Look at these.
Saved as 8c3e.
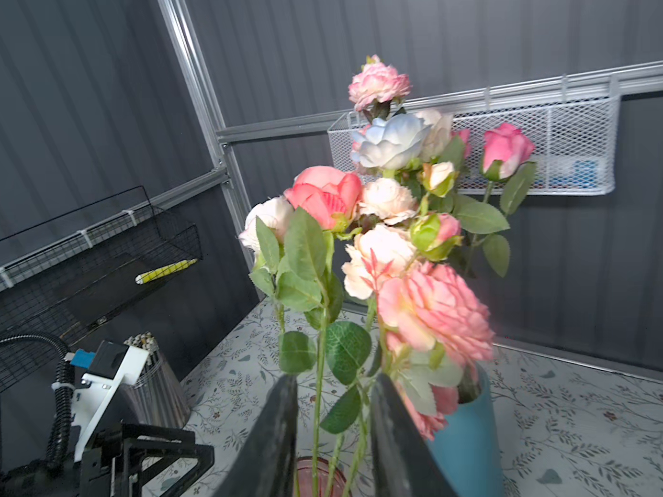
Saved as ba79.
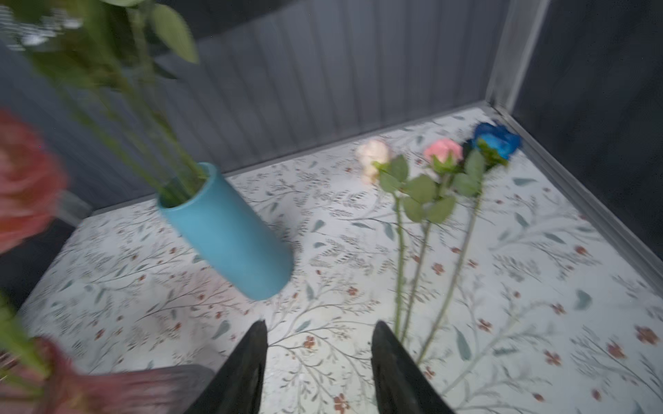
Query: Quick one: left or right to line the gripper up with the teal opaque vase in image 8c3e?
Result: right
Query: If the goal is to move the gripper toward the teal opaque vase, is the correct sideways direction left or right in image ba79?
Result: left
